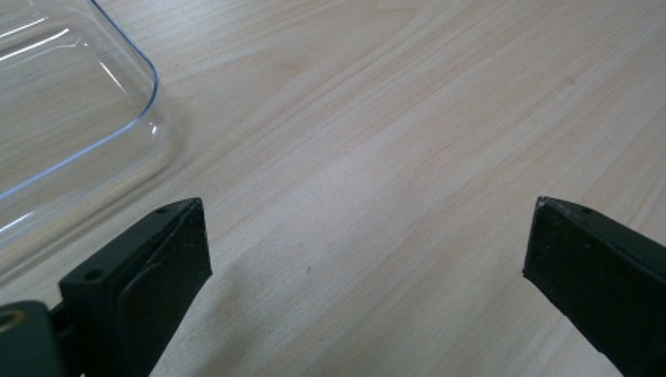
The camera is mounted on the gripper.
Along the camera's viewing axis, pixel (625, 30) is 20.8 cm out.
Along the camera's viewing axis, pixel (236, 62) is 17.0 cm out.
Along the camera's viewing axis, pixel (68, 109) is 14.9 cm out.
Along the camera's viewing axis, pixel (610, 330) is 6.8 cm out.
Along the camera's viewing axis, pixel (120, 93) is 15.5 cm out.
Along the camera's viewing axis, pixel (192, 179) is 14.4 cm out.
